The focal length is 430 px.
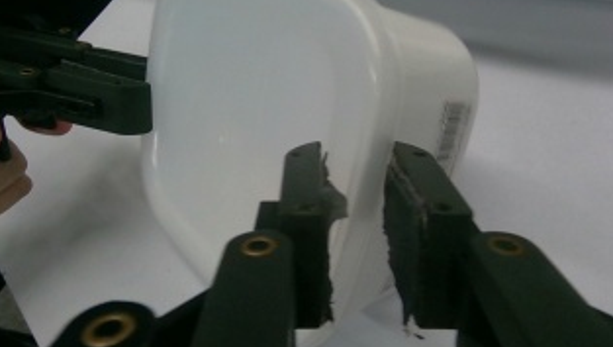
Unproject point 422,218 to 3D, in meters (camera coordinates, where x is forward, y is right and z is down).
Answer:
(0.075, 0.021, 0.008)

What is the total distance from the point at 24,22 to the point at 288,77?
0.17 metres

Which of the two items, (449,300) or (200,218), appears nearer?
(449,300)

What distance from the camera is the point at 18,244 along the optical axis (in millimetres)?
321

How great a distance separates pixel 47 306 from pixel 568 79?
0.32 metres

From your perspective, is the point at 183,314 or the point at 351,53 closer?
the point at 183,314

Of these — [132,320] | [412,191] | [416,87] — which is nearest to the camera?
[132,320]

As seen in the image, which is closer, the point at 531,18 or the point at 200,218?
the point at 200,218

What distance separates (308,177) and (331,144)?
20 millimetres

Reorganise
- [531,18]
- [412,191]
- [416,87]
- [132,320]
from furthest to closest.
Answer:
[531,18] → [416,87] → [412,191] → [132,320]

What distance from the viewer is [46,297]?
0.915 ft

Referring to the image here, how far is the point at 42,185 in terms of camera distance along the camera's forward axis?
345mm

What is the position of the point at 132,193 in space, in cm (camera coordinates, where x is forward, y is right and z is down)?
(28.8, -11.6, 1.3)

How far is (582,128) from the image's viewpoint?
0.17 metres

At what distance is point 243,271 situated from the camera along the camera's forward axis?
6.4 centimetres

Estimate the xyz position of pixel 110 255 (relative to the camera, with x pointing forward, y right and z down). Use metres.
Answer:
(0.269, -0.121, 0.051)

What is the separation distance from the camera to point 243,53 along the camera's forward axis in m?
0.14

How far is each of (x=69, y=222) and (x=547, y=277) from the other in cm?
31.7

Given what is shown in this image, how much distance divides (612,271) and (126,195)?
0.886ft

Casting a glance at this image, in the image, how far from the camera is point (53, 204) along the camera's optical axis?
1.062ft

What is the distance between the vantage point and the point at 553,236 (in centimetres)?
15.7

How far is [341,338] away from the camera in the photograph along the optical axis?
0.18 m

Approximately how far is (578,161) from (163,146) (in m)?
0.17
